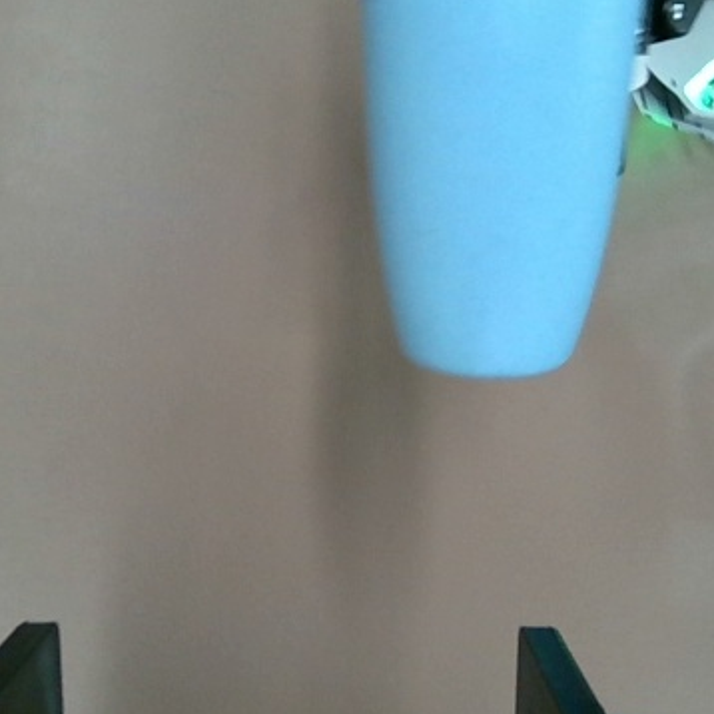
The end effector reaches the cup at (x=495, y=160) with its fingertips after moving 6 cm to the right, 12 cm up and 10 cm forward.
